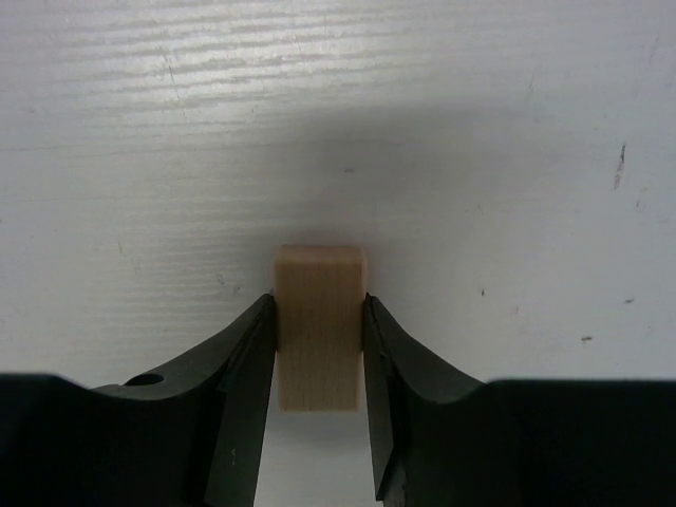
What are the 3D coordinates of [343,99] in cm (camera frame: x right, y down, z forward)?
(0.2, -5.1, 13.1)

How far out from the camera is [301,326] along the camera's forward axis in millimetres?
135

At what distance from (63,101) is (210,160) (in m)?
0.05

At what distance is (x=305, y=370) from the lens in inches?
5.44

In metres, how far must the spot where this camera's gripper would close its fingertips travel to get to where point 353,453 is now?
0.07

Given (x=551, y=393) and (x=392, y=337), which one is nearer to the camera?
(x=551, y=393)

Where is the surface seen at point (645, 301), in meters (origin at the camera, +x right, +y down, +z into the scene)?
(0.123, 0.017, 0.164)

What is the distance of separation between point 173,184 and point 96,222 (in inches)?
1.15

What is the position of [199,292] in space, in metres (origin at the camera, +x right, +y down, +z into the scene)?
(-0.049, 0.011, 0.147)

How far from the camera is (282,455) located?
0.569ft

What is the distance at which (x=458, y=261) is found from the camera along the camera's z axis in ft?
0.50

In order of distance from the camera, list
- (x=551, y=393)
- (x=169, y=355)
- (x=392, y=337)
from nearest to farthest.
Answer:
(x=551, y=393) < (x=392, y=337) < (x=169, y=355)

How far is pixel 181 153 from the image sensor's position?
131 mm

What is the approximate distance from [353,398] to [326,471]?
59 mm

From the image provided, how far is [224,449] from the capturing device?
0.254ft

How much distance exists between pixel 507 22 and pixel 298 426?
0.536ft

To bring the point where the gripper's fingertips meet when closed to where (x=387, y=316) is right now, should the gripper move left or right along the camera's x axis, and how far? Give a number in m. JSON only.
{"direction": "right", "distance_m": 0.020}

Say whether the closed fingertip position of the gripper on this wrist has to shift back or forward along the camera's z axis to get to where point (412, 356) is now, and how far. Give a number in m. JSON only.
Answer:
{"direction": "back", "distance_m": 0.060}

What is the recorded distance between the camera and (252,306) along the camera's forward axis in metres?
0.13

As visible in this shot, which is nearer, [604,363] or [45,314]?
[45,314]

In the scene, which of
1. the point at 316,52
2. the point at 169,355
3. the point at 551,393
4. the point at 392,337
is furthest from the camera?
the point at 169,355

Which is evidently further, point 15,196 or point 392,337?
point 15,196

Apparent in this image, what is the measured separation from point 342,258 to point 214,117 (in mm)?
59

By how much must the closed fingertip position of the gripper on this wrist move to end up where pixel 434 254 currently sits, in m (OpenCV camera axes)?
(0.041, -0.019, 0.000)

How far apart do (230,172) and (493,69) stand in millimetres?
91

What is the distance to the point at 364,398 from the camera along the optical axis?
162 mm

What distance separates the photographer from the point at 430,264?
0.495 ft
